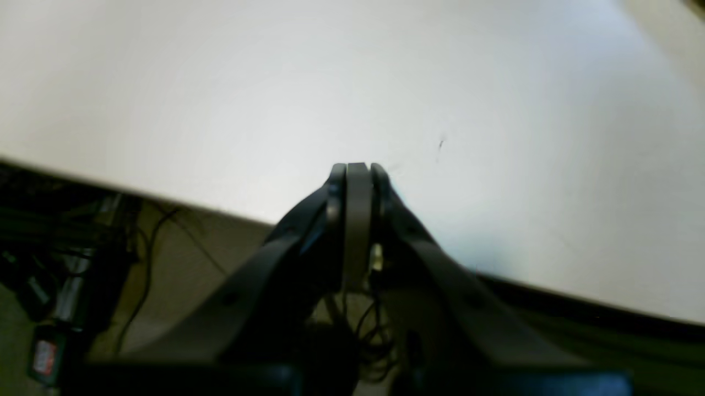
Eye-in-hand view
Q: I need the actual distance from the point at 682,107 to the point at 609,157, not the on-screen one. Answer in a sentence.
A: The estimated distance from the point at 609,157 to the point at 682,107 is 40 millimetres.
Q: So how much further back is the point at 314,17 than the point at 355,240, then? Answer in a sentence.
A: From the camera, the point at 314,17 is more distant than the point at 355,240 by 23 millimetres.
Q: Estimate how far the point at 355,240 lies from the point at 370,59 in the physical scene. Answer in a sentence.
A: Going straight from the point at 370,59 to the point at 355,240 covers 71 millimetres.
Q: Say the depth of the point at 370,59. Answer in a sentence.
A: In this image, the depth of the point at 370,59 is roughly 117 millimetres.
Q: Estimate the true distance between the point at 314,17 and the point at 516,112. Answer in a sentence.
A: The point at 314,17 and the point at 516,112 sit about 88 millimetres from each other.
Q: What's the range from the camera to the point at 682,107? Answer in a sentence.
A: The point at 682,107 has a depth from the camera of 119 millimetres.
